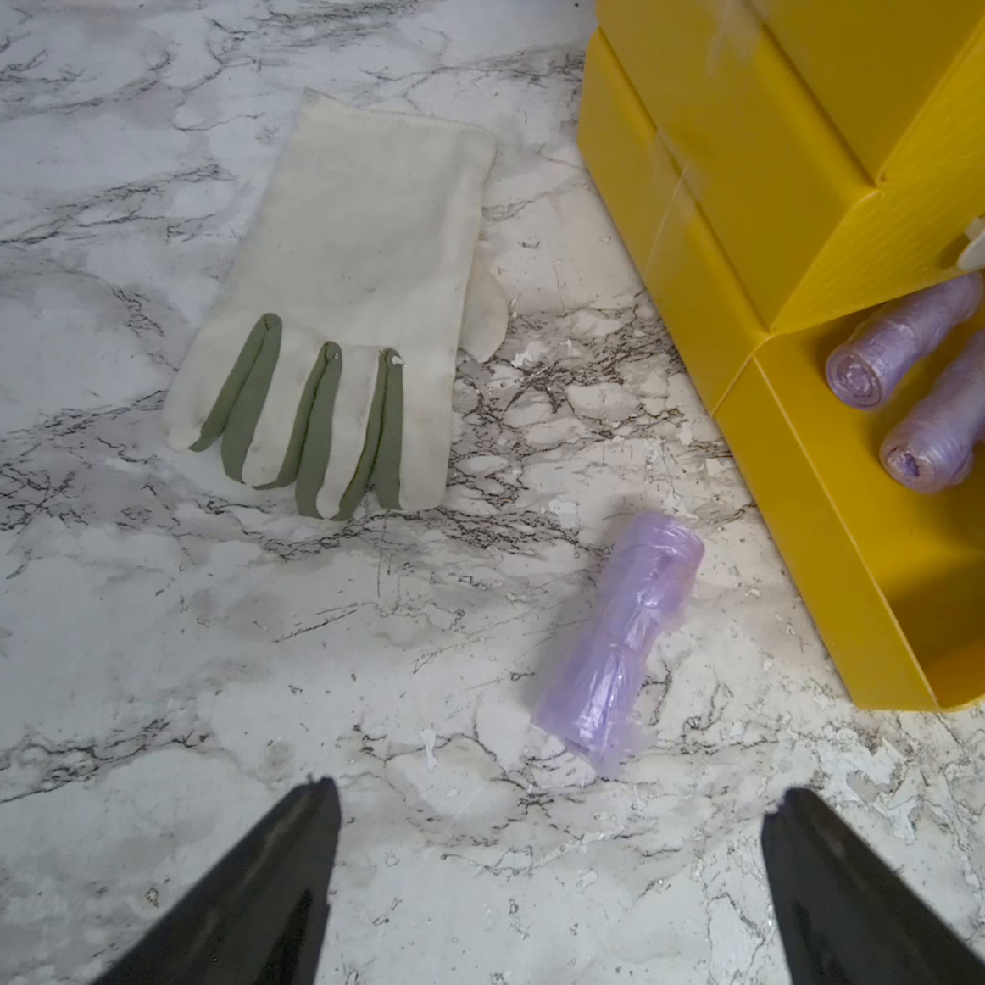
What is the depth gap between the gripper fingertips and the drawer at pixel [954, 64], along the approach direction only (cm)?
11.4 cm
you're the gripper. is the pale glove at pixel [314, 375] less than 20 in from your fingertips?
Yes
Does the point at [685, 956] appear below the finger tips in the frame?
Yes
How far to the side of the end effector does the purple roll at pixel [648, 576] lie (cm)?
4.6 cm to the right
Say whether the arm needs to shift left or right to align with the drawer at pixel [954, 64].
Right
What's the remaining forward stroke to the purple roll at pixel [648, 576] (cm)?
14.9 cm
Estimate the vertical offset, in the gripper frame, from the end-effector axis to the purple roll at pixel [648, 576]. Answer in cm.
6.1 cm down
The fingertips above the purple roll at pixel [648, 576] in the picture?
No
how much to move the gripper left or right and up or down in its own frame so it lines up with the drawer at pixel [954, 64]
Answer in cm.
10.5 cm to the right; 11.3 cm up
